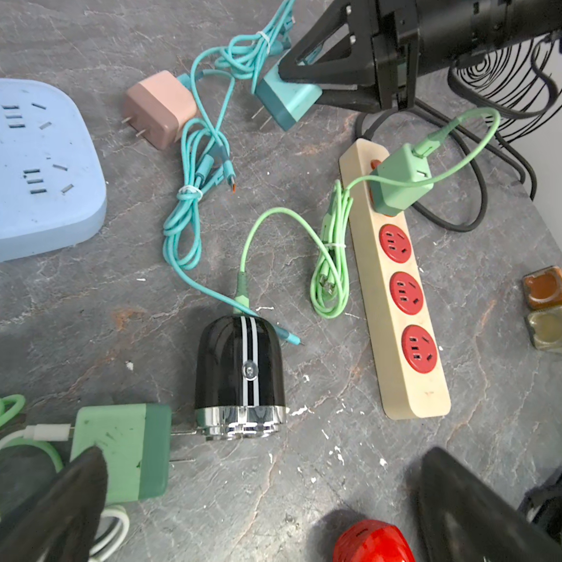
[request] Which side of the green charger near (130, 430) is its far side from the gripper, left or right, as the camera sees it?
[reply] left
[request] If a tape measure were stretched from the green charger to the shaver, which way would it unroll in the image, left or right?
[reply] right
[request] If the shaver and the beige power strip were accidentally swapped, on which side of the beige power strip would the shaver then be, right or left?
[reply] right
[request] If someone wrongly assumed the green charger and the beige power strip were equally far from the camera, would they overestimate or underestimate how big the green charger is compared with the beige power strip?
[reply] overestimate
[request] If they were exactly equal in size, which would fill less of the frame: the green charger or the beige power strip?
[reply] the beige power strip
